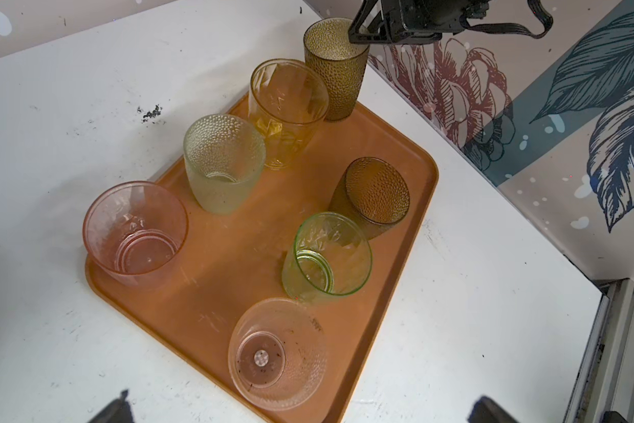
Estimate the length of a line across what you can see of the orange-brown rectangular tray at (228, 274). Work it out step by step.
True size: about 37.9 cm
Opposite edges: (195, 366), (379, 118)
Apparent size = sqrt((379 - 195)^2 + (366 - 118)^2) = 309 px
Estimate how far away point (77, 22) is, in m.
0.431
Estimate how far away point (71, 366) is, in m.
0.282
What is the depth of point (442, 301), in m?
0.412
